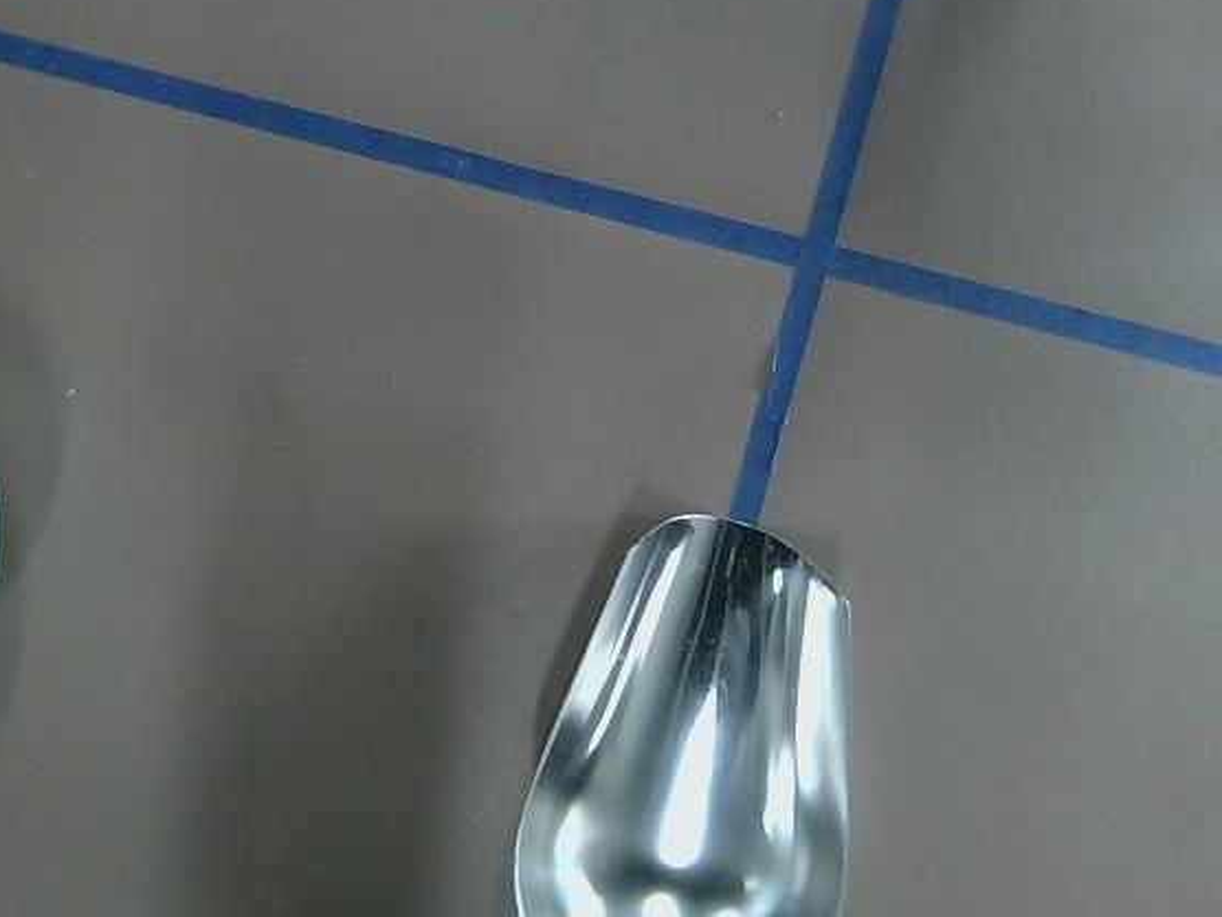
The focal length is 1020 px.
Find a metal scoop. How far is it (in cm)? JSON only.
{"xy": [693, 742], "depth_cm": 31.1}
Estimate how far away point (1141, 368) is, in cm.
32.6
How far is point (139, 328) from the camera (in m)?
0.336
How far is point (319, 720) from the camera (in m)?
0.337
